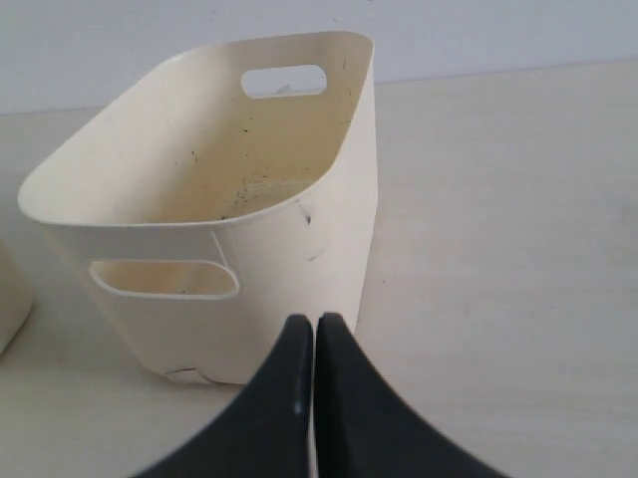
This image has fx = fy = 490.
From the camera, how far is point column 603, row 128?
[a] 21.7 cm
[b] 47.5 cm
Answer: b
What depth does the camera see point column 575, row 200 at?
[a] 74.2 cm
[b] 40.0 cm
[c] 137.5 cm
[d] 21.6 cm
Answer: b
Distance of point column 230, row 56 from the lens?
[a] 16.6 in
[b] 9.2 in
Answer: a
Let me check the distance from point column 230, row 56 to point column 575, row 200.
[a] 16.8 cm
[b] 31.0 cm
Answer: b
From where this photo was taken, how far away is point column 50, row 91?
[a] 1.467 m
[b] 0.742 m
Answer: b
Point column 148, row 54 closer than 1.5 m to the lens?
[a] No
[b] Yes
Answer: b
